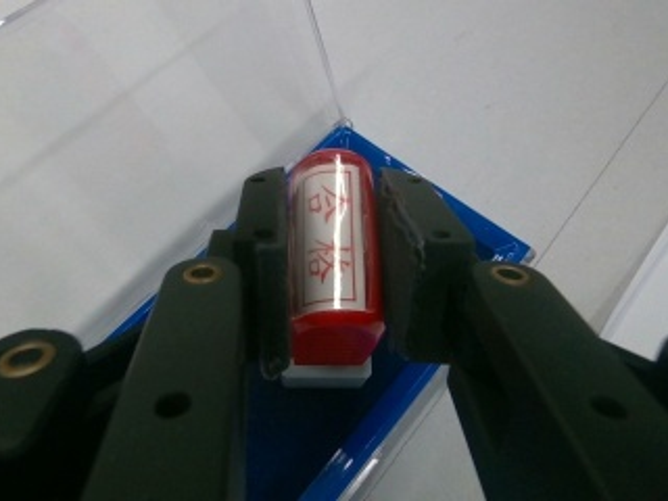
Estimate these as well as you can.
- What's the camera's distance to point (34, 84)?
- The depth is 207mm.
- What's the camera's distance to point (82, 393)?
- The depth is 62mm.
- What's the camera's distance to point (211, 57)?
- The depth is 217mm.
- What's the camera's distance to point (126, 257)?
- The depth is 168mm.
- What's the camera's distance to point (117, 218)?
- The depth is 176mm.
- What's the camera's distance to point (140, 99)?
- The depth is 204mm.
